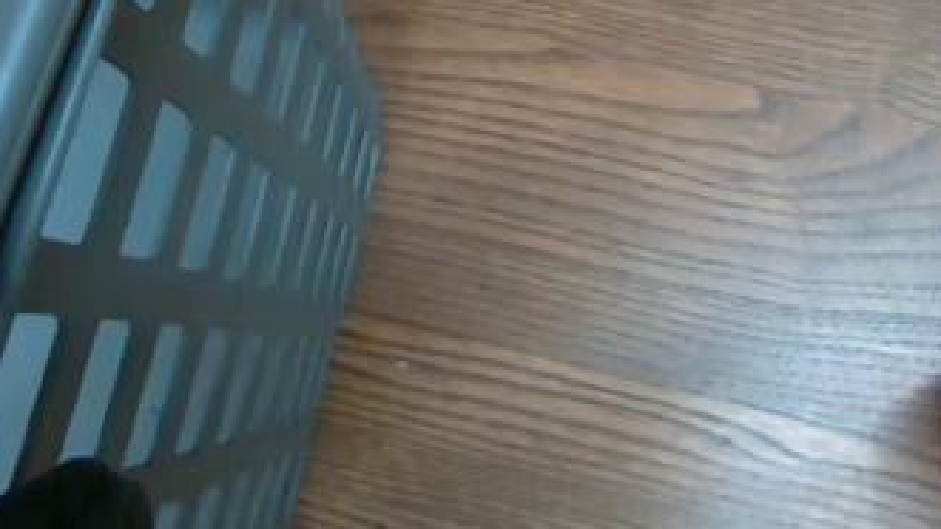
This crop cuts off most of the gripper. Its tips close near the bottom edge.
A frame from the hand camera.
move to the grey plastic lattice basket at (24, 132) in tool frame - 5.0 centimeters left, 4.0 centimeters up and 0.8 centimeters forward
